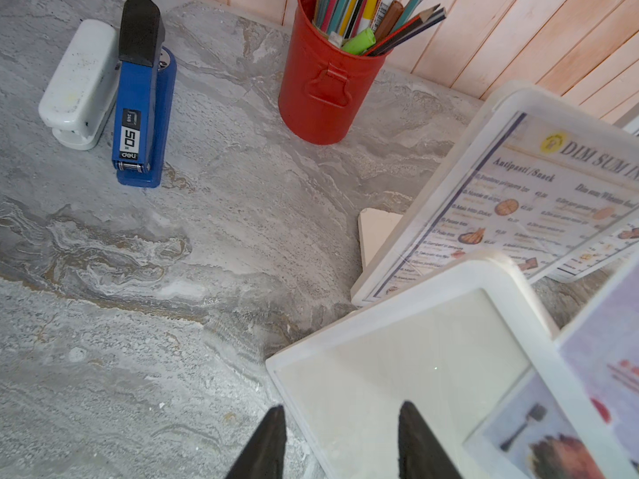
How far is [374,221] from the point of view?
32.7cm

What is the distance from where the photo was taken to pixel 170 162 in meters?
0.296

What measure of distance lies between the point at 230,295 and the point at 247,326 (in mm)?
30

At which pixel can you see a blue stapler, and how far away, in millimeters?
(144, 111), 260 millimeters

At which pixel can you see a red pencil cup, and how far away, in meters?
(324, 84), 0.275 meters

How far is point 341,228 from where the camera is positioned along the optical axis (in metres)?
0.325

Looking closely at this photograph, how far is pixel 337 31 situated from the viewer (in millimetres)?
273

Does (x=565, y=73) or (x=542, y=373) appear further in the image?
(x=565, y=73)

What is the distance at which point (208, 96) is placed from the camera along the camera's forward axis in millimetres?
331

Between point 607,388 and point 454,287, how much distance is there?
0.173 feet

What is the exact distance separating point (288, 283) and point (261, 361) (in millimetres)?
69

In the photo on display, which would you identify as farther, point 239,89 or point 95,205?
point 239,89

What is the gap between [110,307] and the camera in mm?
246

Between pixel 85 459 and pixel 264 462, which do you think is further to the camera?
pixel 85 459

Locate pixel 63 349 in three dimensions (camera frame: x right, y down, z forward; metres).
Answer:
(-0.187, 0.076, 0.230)

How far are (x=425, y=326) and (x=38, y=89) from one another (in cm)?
37.0

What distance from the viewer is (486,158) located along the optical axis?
16.5 cm

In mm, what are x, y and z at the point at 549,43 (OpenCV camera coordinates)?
(343, -273, 421)

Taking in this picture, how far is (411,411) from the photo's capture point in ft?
0.280
